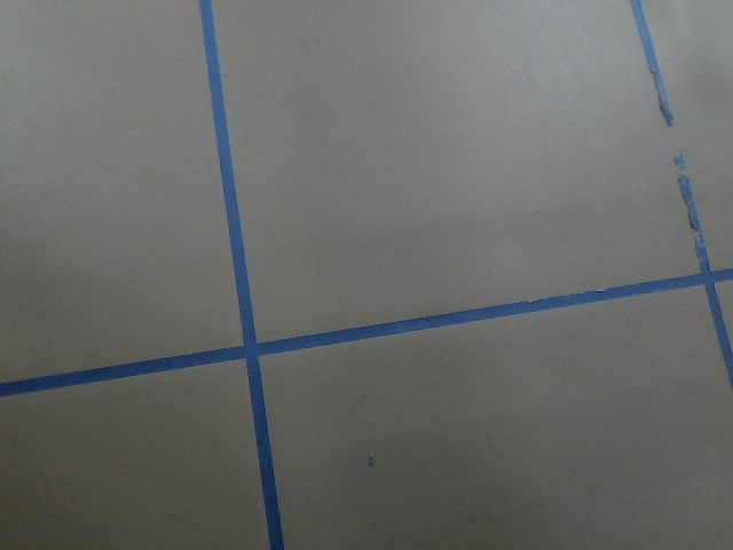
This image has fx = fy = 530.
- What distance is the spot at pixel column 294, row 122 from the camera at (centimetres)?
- 45.0 cm
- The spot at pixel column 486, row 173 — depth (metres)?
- 0.461 m
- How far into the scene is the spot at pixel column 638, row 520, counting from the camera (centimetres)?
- 42.6 cm
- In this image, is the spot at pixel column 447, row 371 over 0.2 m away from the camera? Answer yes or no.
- yes
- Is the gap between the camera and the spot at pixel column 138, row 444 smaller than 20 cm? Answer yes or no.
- no
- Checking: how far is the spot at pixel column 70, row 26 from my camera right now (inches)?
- 17.4 in
